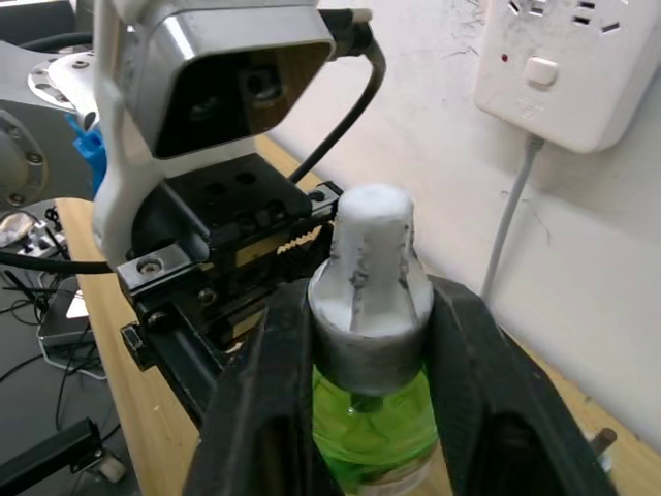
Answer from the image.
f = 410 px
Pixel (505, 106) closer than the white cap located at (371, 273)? Nope
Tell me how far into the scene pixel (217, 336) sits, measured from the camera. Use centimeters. 13.1 centimeters
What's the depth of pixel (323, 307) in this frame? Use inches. 3.1 inches
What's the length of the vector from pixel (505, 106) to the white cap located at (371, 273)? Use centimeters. 20.7 centimeters
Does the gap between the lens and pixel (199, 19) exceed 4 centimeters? Yep
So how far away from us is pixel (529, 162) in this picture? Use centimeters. 26.8 centimeters
